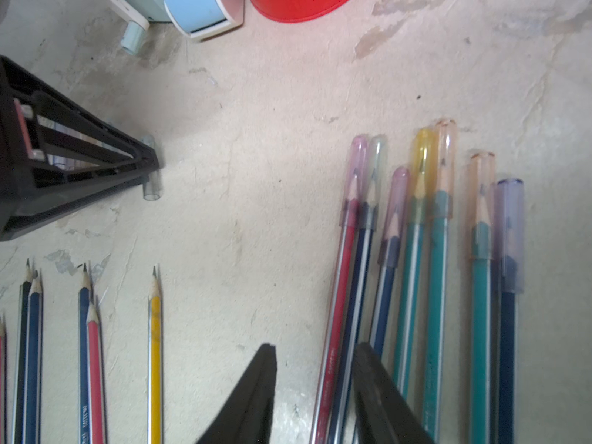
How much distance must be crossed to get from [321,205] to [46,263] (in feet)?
0.763

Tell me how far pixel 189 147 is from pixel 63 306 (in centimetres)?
14.7

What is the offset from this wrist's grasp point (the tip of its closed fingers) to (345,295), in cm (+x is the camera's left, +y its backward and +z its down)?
(-1.8, -3.3, -1.5)

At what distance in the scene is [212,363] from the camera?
149mm

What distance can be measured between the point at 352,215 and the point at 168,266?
126mm

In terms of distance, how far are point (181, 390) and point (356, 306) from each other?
0.115 m

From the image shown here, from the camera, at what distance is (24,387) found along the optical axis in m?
0.191

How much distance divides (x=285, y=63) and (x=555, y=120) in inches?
6.11

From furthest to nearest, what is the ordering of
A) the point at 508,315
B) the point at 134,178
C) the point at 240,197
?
the point at 134,178 > the point at 240,197 > the point at 508,315

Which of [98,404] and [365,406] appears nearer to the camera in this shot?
[365,406]

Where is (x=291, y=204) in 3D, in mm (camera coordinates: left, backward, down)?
(2, -151, -10)

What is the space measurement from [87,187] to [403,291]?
17.4cm

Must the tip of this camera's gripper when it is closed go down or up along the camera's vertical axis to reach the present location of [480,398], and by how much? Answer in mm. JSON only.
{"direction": "down", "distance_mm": 18}

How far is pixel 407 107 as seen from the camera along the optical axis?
5.38 inches

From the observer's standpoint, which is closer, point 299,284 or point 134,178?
point 299,284

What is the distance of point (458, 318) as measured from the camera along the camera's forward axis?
110 millimetres

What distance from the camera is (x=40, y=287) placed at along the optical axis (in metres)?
0.214

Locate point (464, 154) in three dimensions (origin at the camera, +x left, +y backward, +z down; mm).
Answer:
(-87, -122, -32)

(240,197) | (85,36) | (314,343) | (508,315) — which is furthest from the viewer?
(85,36)

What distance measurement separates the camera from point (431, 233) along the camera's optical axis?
11.7 centimetres

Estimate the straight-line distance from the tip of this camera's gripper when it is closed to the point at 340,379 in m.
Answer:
0.034

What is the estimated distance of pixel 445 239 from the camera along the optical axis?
0.369 ft

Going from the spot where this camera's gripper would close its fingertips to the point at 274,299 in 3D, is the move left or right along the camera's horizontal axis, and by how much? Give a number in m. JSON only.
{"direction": "left", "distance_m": 0.019}

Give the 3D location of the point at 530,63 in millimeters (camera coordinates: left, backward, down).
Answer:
(-120, -118, -76)

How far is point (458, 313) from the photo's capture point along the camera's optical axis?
0.111m

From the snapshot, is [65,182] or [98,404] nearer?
[65,182]

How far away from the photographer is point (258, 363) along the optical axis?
8.4 centimetres
